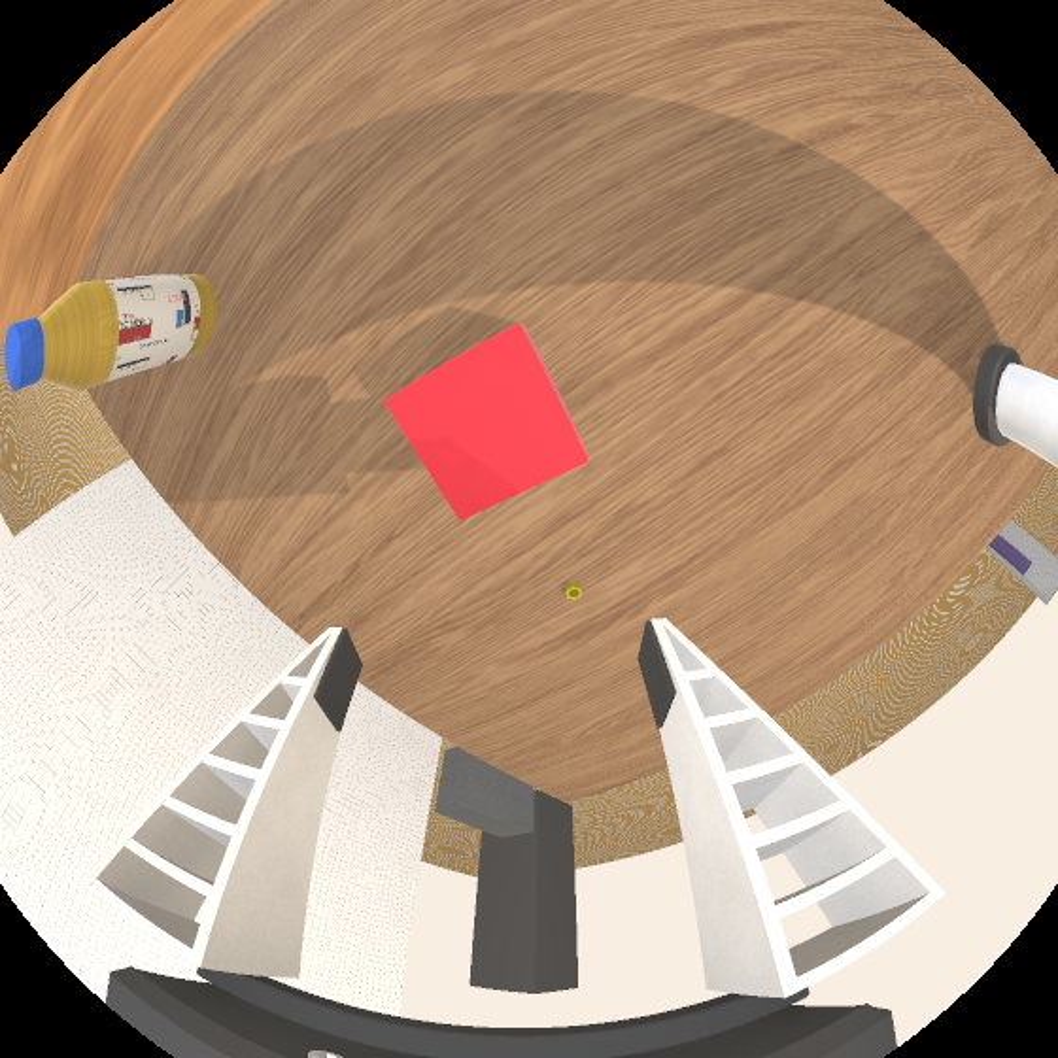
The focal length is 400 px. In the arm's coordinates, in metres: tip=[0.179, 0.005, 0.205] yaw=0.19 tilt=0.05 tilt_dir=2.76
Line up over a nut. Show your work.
Nut: pixel (573, 586)
Going straight down, the gripper lands at: (515, 476)
Error right in the image ≈ 0.033 m
Error up in the image ≈ -0.072 m
Image right, in the arm's axes = (cos(yaw), sin(yaw)) = (cos(0.19), sin(0.19)) = (0.982, 0.189)
Image up, in the arm's axes = (-sin(yaw), cos(yaw)) = (-0.189, 0.982)
Move = error right · image right + error up · image up = 0.033 · (0.982, 0.189) + (-0.072) · (-0.189, 0.982) = (0.046, -0.064) m
Goal = tip + move = (0.179, 0.005) + (0.046, -0.064) = (0.225, -0.059) m
Length of the move = √(0.046² + (-0.064)²) = 0.079 m
Lined up to begin with (within 0.02 m)? 0.079 ≥ 0.02, so no
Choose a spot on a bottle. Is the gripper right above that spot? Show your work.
Bottle: pixel (146, 341)
Going straight down, the gripper lands at: (515, 476)
Error right in the image ≈ -0.178 m
Error up in the image ≈ 0.110 m
Image right, in the arm's axes = (cos(yaw), sin(yaw)) = (cos(0.19), sin(0.19)) = (0.982, 0.189)
Image up, in the arm's axes = (-sin(yaw), cos(yaw)) = (-0.189, 0.982)
Move = error right · image right + error up · image up = -0.178 · (0.982, 0.189) + 0.110 · (-0.189, 0.982) = (-0.196, 0.074) m
Goal = tip + move = (0.179, 0.005) + (-0.196, 0.074) = (-0.017, 0.079) m
Length of the move = √((-0.196)² + 0.074²) = 0.210 m
Lined up (within 0.02 m)? 0.210 ≥ 0.02, so no
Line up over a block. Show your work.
Block: pixel (490, 424)
Going straight down, the gripper lands at: (515, 476)
Error right in the image ≈ -0.004 m
Error up in the image ≈ 0.044 m
Image right, in the arm's axes = (cos(yaw), sin(yaw)) = (cos(0.19), sin(0.19)) = (0.982, 0.189)
Image up, in the arm's axes = (-sin(yaw), cos(yaw)) = (-0.189, 0.982)
Move = error right · image right + error up · image up = -0.004 · (0.982, 0.189) + 0.044 · (-0.189, 0.982) = (-0.012, 0.042) m
Goal = tip + move = (0.179, 0.005) + (-0.012, 0.042) = (0.167, 0.047) m
Length of the move = √((-0.012)² + 0.042²) = 0.044 m
Lined up to begin with (within 0.02 m)? 0.044 ≥ 0.02, so no
